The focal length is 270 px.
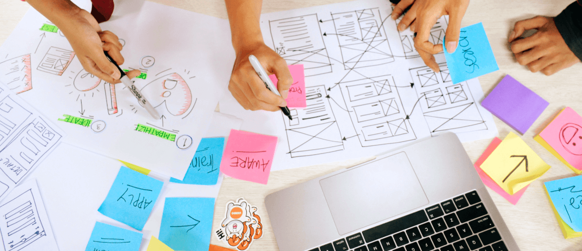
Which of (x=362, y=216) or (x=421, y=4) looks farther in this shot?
(x=421, y=4)

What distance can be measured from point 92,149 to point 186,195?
226 mm

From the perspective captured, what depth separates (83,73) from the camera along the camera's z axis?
23.8 inches

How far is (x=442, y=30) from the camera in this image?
2.08 feet

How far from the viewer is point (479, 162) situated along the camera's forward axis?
0.53 metres

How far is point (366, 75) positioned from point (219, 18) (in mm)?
374

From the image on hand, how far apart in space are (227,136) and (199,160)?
0.24ft

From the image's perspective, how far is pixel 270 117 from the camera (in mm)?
559

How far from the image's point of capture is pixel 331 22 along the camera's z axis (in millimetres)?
635

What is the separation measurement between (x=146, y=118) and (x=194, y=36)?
0.22 metres

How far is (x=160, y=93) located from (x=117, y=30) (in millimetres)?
211

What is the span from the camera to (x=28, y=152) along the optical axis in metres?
0.55

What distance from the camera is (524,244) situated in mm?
484

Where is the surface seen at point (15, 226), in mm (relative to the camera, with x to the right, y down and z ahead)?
(-531, 195, 511)

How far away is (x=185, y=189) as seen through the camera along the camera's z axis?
0.52 m

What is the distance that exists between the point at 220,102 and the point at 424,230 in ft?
1.54

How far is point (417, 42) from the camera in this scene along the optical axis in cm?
58

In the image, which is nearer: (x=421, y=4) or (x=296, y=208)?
(x=296, y=208)

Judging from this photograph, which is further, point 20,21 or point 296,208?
point 20,21

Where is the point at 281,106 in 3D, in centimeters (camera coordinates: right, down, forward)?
(-2, -4, 52)

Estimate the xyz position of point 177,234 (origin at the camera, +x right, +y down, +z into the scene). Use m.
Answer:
(-0.21, 0.20, 0.49)
